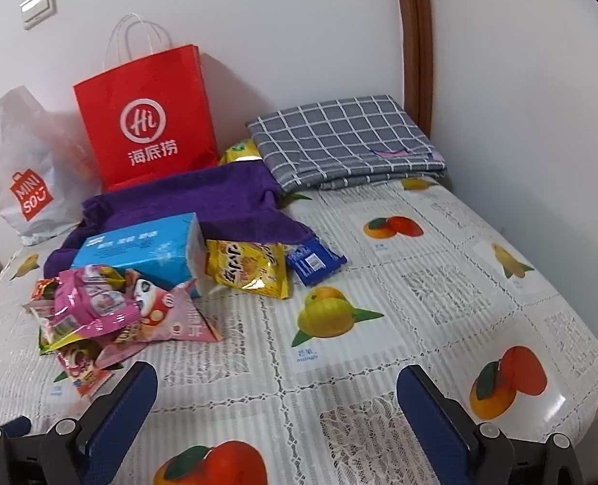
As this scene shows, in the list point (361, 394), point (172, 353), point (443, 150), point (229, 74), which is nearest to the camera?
point (361, 394)

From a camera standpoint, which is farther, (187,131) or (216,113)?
(216,113)

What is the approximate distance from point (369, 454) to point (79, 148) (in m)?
0.68

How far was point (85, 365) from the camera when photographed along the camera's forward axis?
191mm

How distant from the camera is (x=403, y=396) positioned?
0.10 meters

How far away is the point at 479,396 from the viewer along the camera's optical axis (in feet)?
0.55

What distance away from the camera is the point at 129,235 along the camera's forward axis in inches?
11.45

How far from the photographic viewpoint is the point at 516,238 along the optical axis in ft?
1.48

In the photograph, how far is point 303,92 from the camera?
23.45 inches

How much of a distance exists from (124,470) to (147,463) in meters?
0.02

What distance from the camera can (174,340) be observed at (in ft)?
0.75

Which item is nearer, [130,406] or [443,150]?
[130,406]

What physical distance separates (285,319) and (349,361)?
0.221 feet

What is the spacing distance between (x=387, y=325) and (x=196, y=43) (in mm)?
614

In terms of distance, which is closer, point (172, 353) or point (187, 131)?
point (172, 353)

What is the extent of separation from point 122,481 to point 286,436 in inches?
4.84

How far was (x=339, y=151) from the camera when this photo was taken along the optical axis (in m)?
0.51

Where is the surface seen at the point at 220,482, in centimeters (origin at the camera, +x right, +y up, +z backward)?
(-4.7, -14.8, -13.5)

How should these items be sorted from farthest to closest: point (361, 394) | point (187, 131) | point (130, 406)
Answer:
point (187, 131), point (361, 394), point (130, 406)

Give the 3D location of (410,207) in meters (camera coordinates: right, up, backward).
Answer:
(0.155, 0.051, -0.393)

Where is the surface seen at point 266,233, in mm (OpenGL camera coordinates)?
(-38, 10, -346)

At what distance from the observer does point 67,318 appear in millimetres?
189

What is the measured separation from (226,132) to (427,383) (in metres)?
0.62
